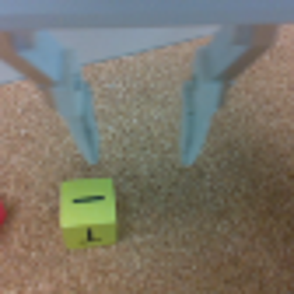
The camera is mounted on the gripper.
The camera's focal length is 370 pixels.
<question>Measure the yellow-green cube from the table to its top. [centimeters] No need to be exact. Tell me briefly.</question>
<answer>The yellow-green cube rises 4 cm from the table.</answer>
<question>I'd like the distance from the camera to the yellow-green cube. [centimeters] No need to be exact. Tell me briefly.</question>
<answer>Along the camera's viewing axis, the yellow-green cube is 24 cm out.</answer>
